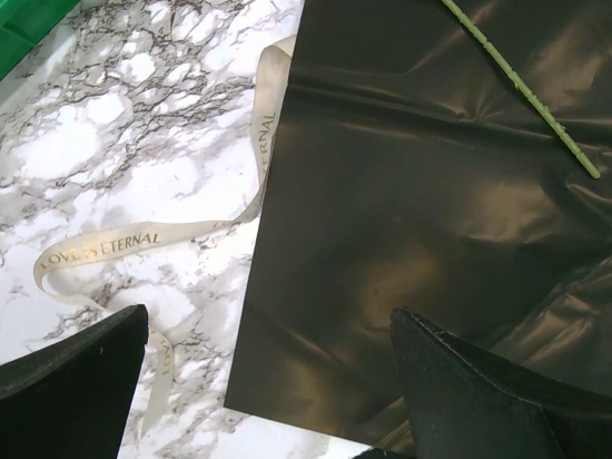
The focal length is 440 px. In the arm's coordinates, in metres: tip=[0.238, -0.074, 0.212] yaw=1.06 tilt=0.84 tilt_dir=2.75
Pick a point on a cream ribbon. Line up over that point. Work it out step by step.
Cream ribbon: pixel (260, 133)
Spot straight below the gripper: (312, 273)
Gap right in the picture ~ -0.039 m
Gap up in the picture ~ 0.110 m
Picture right, in the arm's axes = (cos(yaw), sin(yaw)) = (cos(1.06), sin(1.06)) = (0.489, 0.872)
Picture up, in the arm's axes = (-sin(yaw), cos(yaw)) = (-0.872, 0.489)
Move = gap right * picture right + gap up * picture up = -0.039 * (0.489, 0.872) + 0.110 * (-0.872, 0.489) = (-0.115, 0.020) m
New position = tip + move = (0.238, -0.074) + (-0.115, 0.020) = (0.123, -0.054) m
Length of the move = sqrt((-0.115)**2 + 0.020**2) = 0.117 m
Lined up before moving (within 0.02 m)? 0.117 >= 0.02, so no
